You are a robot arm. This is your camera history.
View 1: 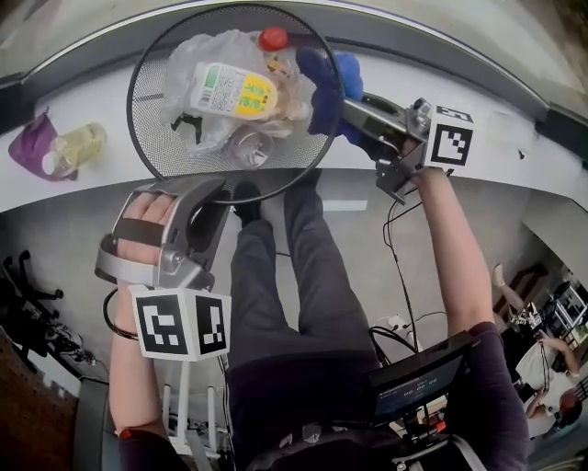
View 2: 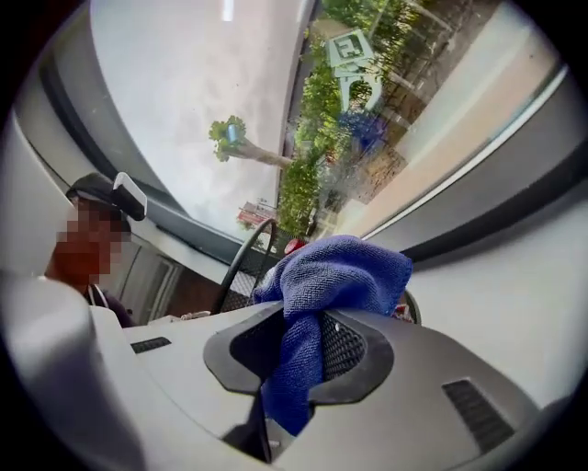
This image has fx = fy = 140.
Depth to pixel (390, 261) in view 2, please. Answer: 9.2 cm
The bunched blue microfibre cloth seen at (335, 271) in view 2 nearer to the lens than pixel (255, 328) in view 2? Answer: nope
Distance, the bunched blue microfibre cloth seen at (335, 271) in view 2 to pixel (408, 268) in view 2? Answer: 6.0 cm
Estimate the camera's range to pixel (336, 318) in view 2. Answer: 7.2 cm
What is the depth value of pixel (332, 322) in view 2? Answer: 7.6 cm
